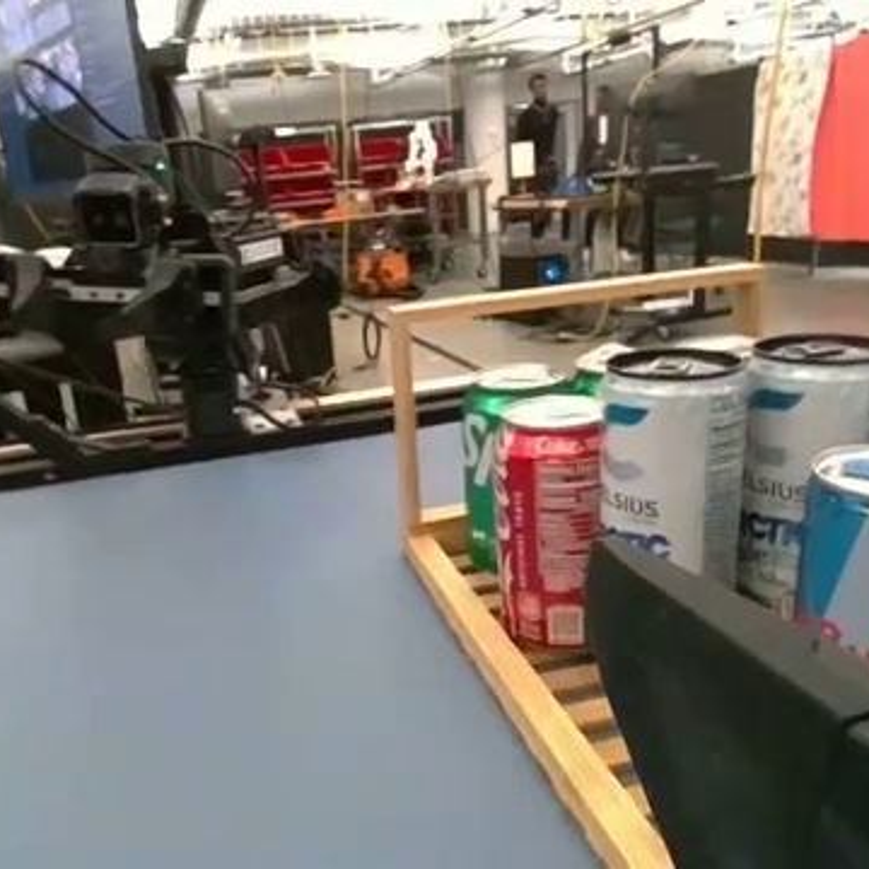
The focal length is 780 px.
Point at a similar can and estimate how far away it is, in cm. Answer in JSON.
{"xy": [551, 433], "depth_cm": 36.3}
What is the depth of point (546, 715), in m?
0.32
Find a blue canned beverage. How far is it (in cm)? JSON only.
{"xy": [862, 491], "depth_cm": 25.3}
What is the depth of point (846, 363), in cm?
30.9
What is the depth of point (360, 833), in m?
0.30
